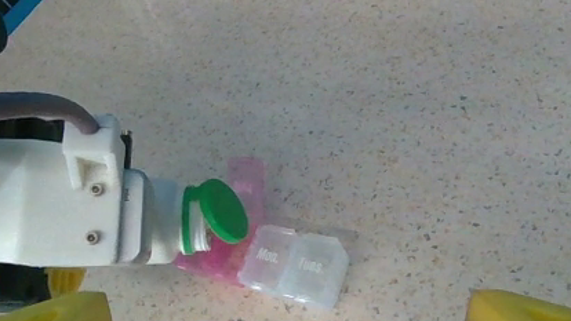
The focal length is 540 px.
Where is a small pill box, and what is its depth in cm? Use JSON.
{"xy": [298, 265], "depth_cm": 31.2}
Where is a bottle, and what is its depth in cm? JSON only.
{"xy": [156, 223], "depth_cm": 26.1}
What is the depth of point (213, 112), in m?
0.46
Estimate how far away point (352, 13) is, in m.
0.47
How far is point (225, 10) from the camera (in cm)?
54.8
